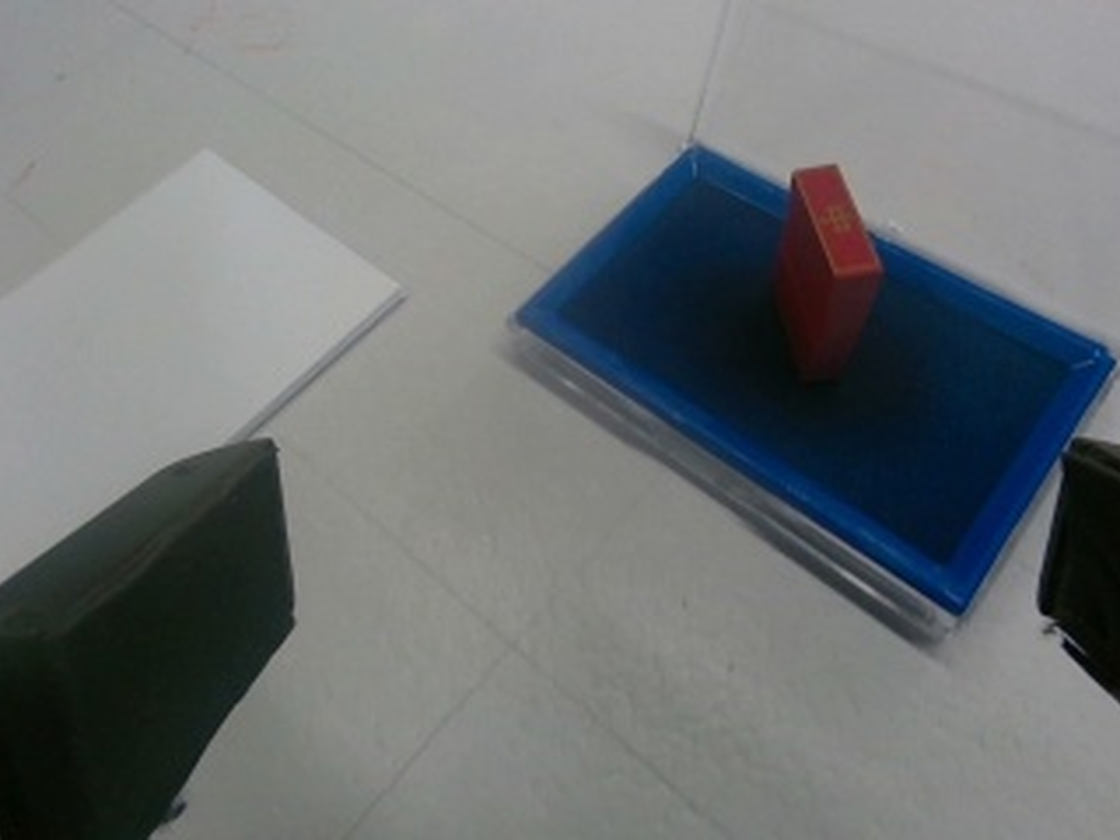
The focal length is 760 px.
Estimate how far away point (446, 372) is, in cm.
22.3
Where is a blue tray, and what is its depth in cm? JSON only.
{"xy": [1002, 509], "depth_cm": 17.3}
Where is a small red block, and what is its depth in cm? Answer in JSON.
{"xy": [827, 267], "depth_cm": 15.9}
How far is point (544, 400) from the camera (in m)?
0.215
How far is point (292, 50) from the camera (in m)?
0.307
